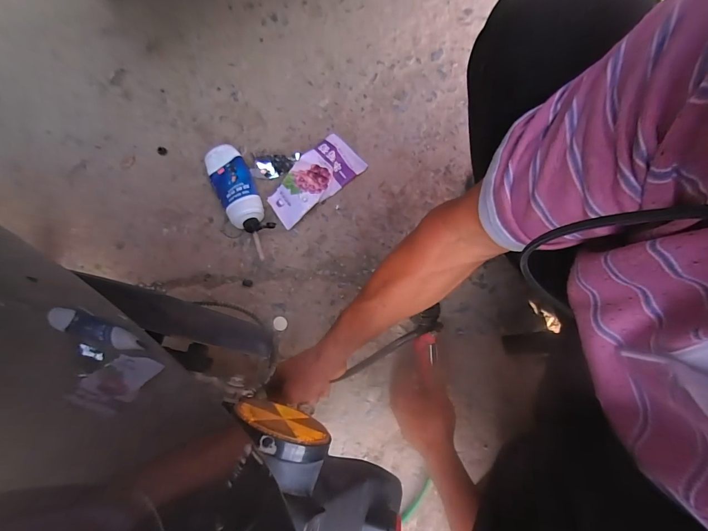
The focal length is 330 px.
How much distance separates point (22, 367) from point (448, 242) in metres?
0.319

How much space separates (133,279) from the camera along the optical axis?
0.620m

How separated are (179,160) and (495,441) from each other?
2.588 ft

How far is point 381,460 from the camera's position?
0.554m

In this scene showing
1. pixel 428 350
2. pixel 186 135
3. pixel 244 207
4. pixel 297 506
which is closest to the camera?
pixel 297 506

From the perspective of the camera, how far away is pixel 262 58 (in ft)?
2.360

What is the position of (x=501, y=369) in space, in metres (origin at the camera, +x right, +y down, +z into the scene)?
(0.254, 0.178, 0.565)

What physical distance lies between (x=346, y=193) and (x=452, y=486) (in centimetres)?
49.6

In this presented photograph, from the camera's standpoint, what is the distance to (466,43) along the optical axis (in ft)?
2.360

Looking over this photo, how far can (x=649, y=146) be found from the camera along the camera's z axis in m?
0.174

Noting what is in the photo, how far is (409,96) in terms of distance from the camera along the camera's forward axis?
2.278ft

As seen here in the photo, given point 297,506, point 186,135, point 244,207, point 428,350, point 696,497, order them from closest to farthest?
point 297,506, point 696,497, point 428,350, point 244,207, point 186,135

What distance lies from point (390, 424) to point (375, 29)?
0.807m

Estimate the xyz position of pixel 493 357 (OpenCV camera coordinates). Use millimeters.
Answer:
(242, 158, 569)

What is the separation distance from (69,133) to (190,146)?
26.8 cm

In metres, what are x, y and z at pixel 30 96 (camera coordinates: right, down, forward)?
(-0.691, -0.361, 0.705)

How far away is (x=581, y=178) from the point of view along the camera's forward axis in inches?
8.37

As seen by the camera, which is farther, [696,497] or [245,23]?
[245,23]

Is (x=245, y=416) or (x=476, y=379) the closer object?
(x=245, y=416)

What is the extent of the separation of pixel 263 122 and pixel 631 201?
25.82 inches

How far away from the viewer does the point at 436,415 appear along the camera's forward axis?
0.463 meters

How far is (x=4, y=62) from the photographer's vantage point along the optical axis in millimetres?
700

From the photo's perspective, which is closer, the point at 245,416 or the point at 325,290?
the point at 245,416
